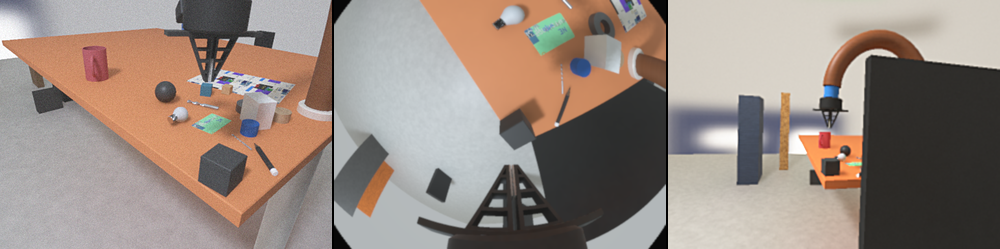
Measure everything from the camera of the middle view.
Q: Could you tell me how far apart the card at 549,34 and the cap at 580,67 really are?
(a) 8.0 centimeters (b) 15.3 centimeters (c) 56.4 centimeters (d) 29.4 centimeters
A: a
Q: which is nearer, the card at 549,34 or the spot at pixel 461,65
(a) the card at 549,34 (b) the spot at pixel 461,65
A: a
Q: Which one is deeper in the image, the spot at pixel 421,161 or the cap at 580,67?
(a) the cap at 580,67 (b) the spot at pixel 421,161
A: b
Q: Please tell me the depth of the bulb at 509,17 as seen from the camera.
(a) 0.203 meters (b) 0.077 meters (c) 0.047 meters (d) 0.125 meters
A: d
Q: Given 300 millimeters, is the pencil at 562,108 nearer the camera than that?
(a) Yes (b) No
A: a
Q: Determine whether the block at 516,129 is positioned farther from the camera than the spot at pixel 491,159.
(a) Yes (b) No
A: b
